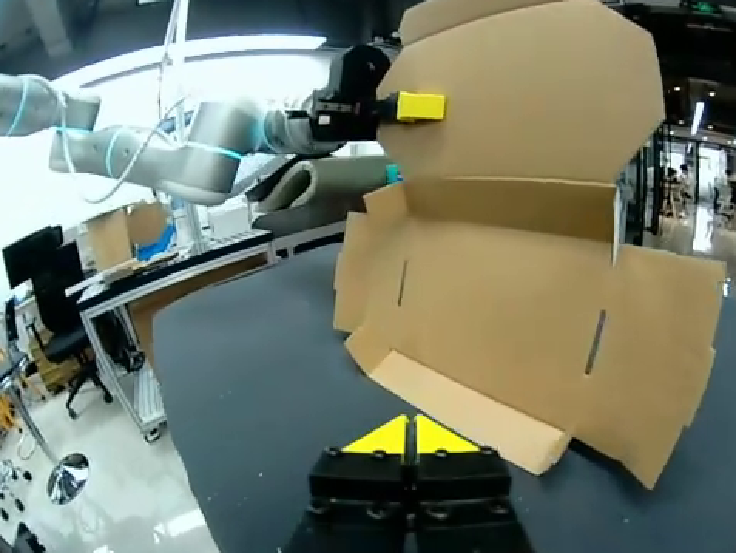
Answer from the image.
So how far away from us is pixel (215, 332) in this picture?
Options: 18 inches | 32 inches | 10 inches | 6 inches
18 inches
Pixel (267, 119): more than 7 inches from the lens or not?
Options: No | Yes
Yes
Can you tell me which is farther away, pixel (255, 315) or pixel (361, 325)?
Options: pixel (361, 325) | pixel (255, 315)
pixel (255, 315)
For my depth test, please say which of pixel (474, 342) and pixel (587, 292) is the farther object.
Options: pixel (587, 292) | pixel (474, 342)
pixel (474, 342)
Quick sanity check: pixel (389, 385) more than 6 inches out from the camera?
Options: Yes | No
Yes
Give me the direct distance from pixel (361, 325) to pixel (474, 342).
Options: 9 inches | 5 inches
5 inches
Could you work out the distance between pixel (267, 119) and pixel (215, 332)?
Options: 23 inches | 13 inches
13 inches
